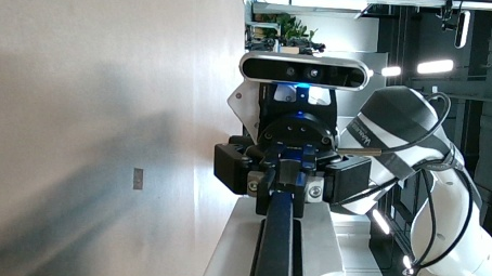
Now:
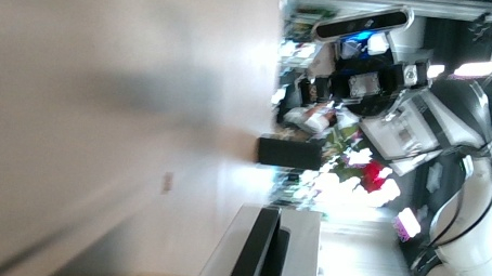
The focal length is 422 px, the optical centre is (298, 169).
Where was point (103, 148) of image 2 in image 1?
[61, 134]
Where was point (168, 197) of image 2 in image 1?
[140, 197]
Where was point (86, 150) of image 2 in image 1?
[39, 134]
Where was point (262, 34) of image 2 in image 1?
[227, 30]
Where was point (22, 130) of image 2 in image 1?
out of view
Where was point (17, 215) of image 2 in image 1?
out of view
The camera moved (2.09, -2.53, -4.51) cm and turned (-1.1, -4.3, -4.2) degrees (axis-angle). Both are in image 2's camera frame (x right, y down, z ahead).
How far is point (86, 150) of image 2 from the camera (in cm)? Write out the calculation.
Same point in image 1: (39, 134)
Lens distortion: small
Corrected for the turn = (39, 134) rotated by (1.1, 4.3, 4.2) degrees = (84, 110)
Parallax in y = 110 - 150 = -40 px
Pixels from centre = 110 - 169 = -59 px
Depth = (focal length * move down - pixels from centre * move ahead) / parallax = (422 * (-2.53) - (-59) * (-4.51)) / (-40) = (-1067.66 - 266.09) / (-40) = -1333.75 / (-40) = 33.3 cm
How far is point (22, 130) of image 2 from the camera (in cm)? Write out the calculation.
Same point in image 1: out of view, so can't triangulate
Estimated depth ~ 26.1 cm
